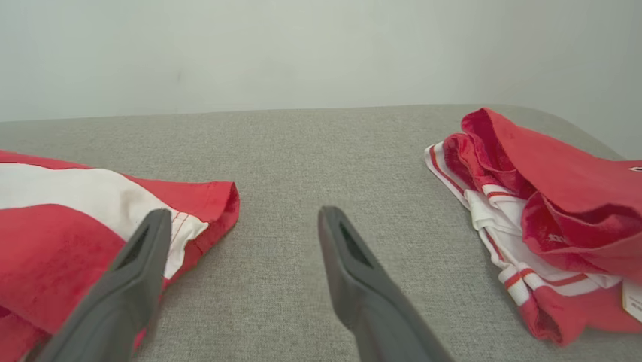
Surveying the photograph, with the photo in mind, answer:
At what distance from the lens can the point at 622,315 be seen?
8.02 inches

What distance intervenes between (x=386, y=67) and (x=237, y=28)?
0.789ft

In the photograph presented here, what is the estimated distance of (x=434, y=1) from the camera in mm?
561

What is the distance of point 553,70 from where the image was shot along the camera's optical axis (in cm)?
63.9

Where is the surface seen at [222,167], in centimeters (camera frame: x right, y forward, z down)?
(-8.4, 30.7, -1.1)

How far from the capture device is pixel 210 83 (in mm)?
584

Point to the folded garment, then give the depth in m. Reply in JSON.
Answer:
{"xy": [572, 225], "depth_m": 0.202}

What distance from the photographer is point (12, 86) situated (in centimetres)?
54.5

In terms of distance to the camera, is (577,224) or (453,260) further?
(453,260)

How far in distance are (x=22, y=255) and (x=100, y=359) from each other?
12.6cm

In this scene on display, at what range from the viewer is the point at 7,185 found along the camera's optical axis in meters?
0.181

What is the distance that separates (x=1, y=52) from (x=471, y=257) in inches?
28.10

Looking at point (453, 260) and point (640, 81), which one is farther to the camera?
point (640, 81)

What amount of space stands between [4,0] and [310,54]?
47.8 cm

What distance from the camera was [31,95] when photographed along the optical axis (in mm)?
555

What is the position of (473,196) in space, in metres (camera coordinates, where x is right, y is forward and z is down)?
(0.102, 0.273, 0.011)

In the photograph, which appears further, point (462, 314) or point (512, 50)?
point (512, 50)

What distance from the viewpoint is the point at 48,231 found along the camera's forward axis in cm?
15.6
